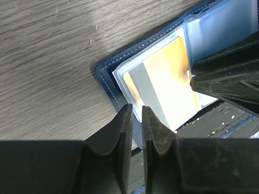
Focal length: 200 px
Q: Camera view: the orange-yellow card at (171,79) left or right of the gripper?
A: Right
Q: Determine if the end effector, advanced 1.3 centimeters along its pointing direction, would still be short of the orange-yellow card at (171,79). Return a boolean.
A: True
